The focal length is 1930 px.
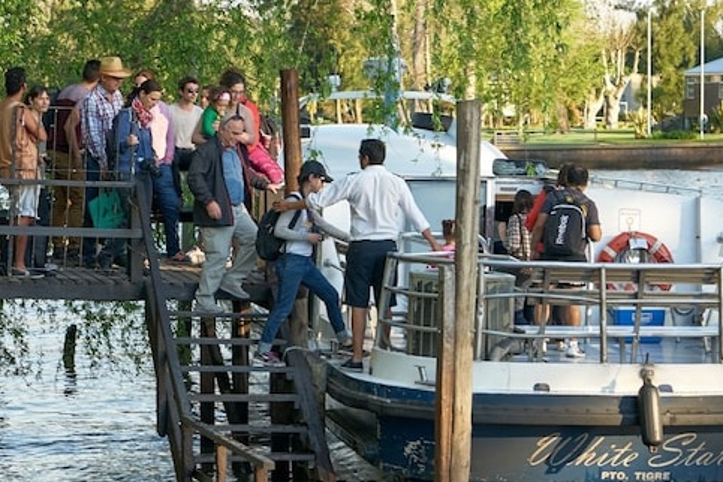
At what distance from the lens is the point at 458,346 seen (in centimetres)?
1410

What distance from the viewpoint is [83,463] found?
63.9 ft

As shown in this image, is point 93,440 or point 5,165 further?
point 93,440

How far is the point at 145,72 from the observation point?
1794cm

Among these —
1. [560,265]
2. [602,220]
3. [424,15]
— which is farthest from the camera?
[424,15]

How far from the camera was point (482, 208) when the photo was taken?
1881 cm

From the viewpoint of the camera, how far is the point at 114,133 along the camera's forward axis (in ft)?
57.6

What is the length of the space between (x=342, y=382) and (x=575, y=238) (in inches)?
93.2

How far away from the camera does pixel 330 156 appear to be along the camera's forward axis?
26951 millimetres

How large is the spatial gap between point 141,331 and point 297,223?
1101cm

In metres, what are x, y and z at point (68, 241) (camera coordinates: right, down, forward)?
(-2.79, 0.01, 18.22)

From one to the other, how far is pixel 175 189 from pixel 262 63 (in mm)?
3614

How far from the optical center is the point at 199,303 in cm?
1699

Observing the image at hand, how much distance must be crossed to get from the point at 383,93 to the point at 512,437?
6620 mm

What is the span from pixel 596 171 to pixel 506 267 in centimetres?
6404

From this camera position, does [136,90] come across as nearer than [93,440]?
Yes

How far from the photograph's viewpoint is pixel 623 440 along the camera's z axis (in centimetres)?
1563

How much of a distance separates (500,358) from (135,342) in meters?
12.4

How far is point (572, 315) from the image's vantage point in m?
16.6

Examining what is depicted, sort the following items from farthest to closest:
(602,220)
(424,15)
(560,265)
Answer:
(424,15) → (602,220) → (560,265)

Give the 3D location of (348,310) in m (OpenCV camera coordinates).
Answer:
(-0.13, 0.67, 18.55)

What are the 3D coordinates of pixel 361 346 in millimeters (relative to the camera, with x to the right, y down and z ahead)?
(-1, 921, 16857)
